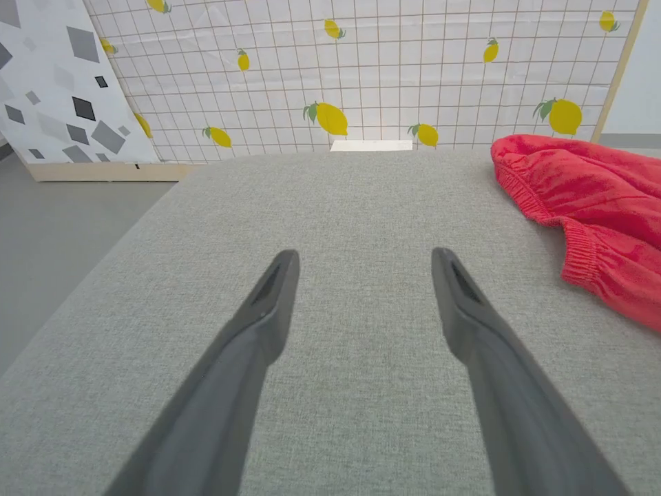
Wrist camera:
**Is the spot at 284,174 nearer than 70 cm to the camera or not? (yes/no)**
yes

**How far off is the lemon-patterned grid panel seen at 360,69 from whoever took this picture? I need it in centimeters. Round it.**
From the viewpoint of this photo, the lemon-patterned grid panel seen at 360,69 is 80 cm away.

